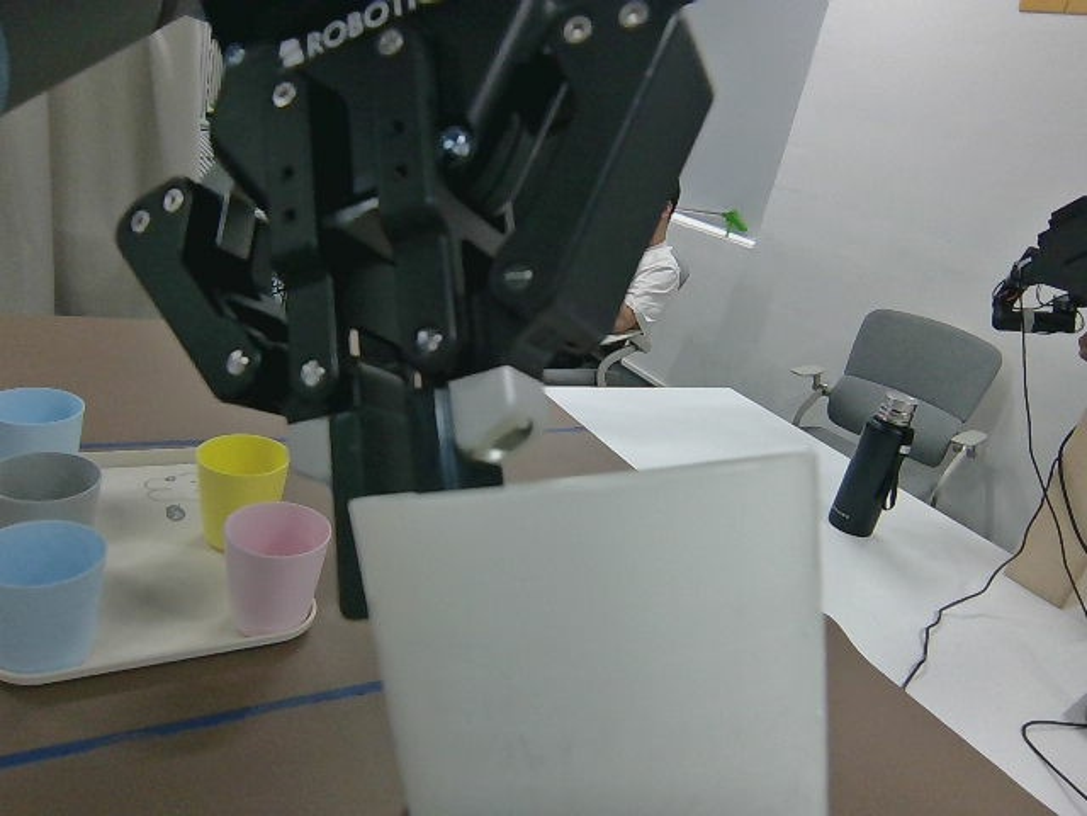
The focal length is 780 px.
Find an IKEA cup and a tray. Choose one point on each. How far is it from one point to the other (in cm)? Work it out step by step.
IKEA cup: pixel (51, 560), depth ~ 53.7 cm
Tray: pixel (163, 612), depth ~ 59.9 cm
Offset across the image ~ 7.0 cm
Depth offset = 59.9 - 53.7 = 6.2 cm
Total distance = sqrt(offset across the image**2 + depth offset**2) = sqrt(7.0**2 + 6.2**2) = 9.4 cm
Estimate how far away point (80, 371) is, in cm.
94.7
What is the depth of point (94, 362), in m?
0.975
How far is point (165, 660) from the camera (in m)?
0.551
